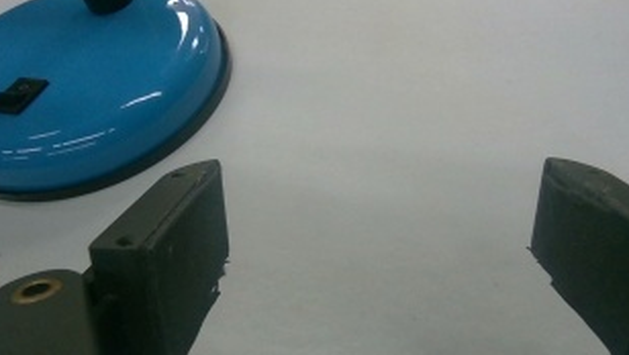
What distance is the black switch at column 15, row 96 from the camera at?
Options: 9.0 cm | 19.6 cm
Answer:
19.6 cm
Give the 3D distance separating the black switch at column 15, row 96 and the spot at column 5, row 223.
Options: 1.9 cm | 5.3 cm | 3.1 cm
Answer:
5.3 cm
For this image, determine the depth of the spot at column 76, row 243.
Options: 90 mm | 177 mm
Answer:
177 mm
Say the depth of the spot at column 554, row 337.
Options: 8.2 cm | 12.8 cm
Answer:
12.8 cm
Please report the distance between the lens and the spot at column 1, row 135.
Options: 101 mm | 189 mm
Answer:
189 mm
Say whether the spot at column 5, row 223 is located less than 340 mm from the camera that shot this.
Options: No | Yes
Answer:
Yes
